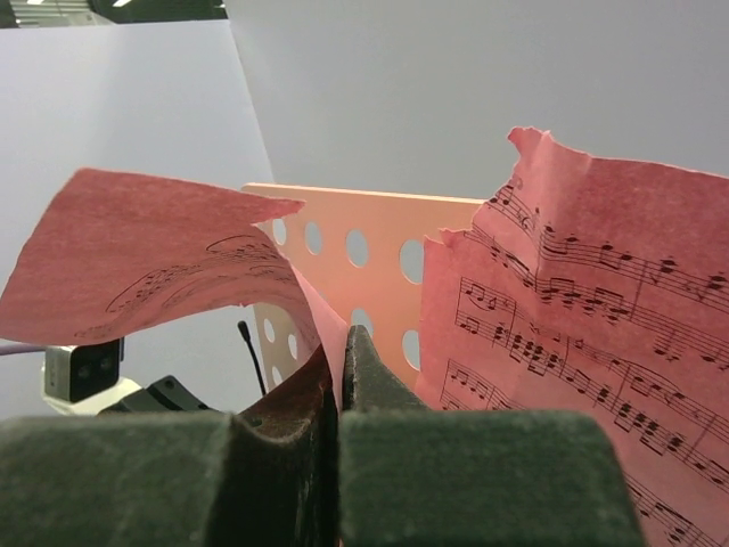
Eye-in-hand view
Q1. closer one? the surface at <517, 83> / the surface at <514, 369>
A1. The surface at <514, 369>

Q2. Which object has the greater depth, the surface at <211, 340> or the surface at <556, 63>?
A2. The surface at <211, 340>

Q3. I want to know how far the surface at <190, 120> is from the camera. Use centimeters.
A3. 71.8 cm

